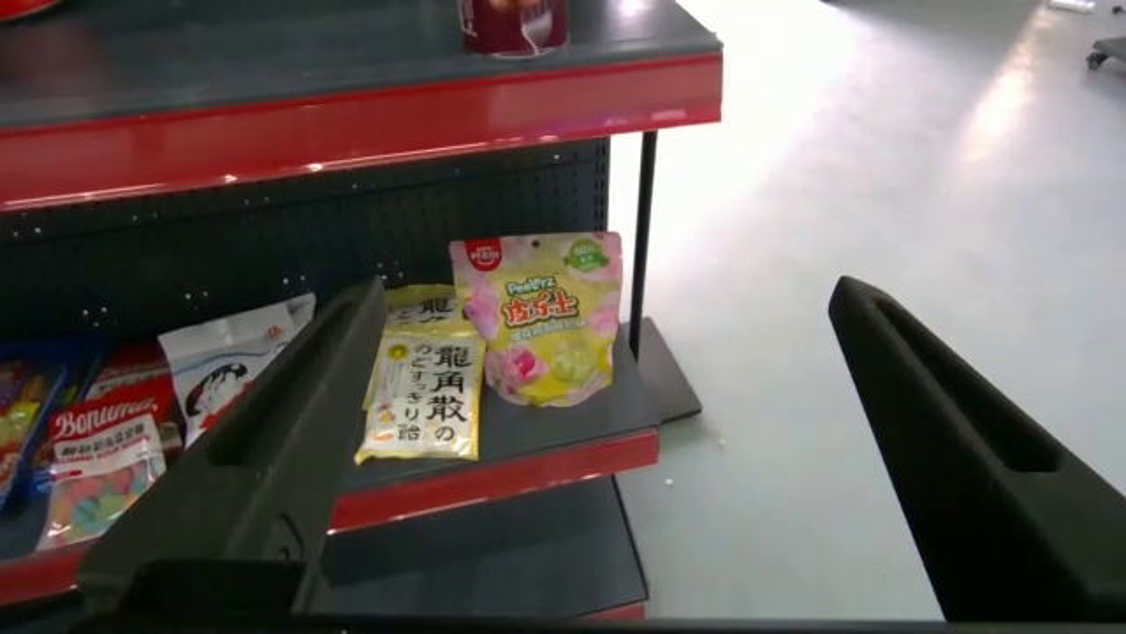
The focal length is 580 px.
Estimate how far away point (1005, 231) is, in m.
1.772
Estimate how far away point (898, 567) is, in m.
1.104
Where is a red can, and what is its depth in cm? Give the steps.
Pixel: (514, 34)
Edge pixels: (463, 29), (567, 29)
Apparent size = 567 - 463 = 104 px
True size ≈ 6.1 cm
Distance from the camera = focal length · true size / apparent size = 580 · 6.1 / 104 = 34.0 cm
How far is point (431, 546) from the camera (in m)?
0.985
